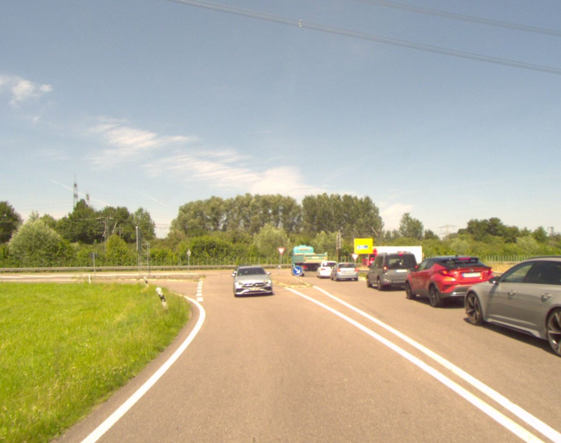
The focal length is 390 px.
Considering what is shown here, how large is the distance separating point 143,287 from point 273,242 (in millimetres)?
39740

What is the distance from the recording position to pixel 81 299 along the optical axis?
898 inches

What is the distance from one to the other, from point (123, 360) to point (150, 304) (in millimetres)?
10617

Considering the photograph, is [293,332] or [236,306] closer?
[293,332]

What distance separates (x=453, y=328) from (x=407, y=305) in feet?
14.5

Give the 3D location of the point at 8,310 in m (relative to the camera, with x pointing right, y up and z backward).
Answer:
(-12.42, -4.18, -18.20)

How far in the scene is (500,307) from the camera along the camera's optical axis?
687 cm

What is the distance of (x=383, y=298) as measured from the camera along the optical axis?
15.5 metres

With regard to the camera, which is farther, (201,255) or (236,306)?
(201,255)

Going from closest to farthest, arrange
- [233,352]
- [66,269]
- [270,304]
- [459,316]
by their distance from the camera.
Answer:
[233,352], [459,316], [270,304], [66,269]

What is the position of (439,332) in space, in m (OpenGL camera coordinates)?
(3.49, -2.43, -8.02)

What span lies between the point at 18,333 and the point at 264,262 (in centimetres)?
5136

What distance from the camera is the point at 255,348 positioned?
745cm

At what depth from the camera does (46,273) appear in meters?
51.9

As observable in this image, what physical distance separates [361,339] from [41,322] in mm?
13295

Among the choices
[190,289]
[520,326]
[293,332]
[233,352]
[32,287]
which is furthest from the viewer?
[32,287]

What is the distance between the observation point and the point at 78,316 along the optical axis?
53.3 feet

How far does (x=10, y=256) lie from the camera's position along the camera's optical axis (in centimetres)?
5624

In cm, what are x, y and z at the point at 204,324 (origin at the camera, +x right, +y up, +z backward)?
(-214, -298, -1094)

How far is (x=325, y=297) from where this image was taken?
1702cm

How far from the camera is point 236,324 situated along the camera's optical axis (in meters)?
10.7

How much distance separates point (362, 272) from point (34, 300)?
24.6m
